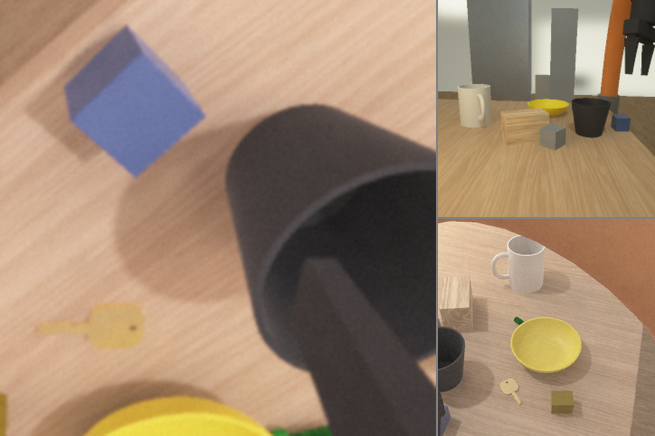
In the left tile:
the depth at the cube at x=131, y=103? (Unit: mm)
The estimated depth of the cube at x=131, y=103 from the camera is 204 mm.

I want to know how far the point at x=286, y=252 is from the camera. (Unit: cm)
The distance from the camera to the point at x=286, y=252 is 28.2 cm.

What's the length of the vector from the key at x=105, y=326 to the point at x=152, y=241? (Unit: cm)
The point at x=152, y=241 lies at a distance from the key at x=105, y=326 of about 5.2 cm.

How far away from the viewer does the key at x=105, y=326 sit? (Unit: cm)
The z-distance from the camera to the key at x=105, y=326 is 29.8 cm.

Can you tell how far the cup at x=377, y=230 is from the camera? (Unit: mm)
The camera is separated from the cup at x=377, y=230 by 280 mm.

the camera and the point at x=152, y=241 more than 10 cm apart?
Yes.

